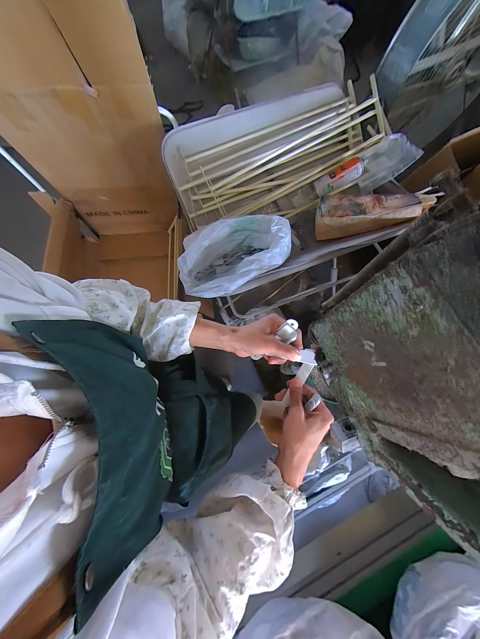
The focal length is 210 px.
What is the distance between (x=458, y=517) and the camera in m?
0.123

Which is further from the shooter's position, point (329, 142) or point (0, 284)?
point (329, 142)

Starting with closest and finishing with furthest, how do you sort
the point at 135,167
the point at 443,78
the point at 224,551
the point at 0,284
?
the point at 0,284
the point at 224,551
the point at 135,167
the point at 443,78

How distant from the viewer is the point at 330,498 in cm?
109.0

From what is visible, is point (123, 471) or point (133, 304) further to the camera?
point (133, 304)

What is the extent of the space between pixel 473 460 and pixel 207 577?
33.2 centimetres

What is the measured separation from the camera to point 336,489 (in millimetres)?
1080

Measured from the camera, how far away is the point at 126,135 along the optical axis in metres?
0.876

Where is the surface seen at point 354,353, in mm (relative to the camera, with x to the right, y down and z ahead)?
(76, 22, 142)

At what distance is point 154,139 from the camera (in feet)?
2.937

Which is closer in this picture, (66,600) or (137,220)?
(66,600)

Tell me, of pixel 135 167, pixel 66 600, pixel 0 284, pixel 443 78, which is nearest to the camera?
pixel 66 600

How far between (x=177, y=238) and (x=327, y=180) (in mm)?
985

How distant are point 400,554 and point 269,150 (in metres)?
1.203

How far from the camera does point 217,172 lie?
0.773m

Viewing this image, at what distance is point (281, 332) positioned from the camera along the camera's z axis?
338 millimetres

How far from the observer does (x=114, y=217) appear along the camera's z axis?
133.4cm

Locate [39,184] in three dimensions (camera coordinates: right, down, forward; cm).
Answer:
(-100.8, -67.7, 107.2)

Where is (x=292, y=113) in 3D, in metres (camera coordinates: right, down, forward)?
(0.198, -0.785, 0.812)

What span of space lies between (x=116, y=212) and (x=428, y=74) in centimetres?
182.4

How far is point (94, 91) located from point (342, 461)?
1853mm

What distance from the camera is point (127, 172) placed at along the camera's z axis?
101.8cm

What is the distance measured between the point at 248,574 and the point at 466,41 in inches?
81.88
